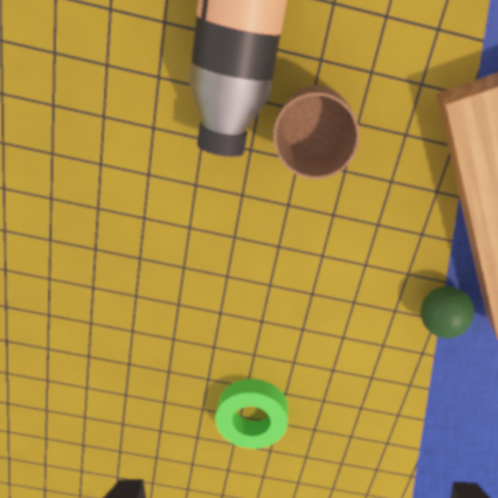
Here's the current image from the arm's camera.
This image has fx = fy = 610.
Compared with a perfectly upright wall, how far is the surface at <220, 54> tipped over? 77°.
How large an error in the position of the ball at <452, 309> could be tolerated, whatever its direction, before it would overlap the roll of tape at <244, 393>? 13.3 centimetres.
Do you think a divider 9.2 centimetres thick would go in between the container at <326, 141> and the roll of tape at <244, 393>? Yes.
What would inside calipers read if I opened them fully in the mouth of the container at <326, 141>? 4.8 centimetres.
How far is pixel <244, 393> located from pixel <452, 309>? 17.6 centimetres.
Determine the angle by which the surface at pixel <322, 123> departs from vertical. 90°.
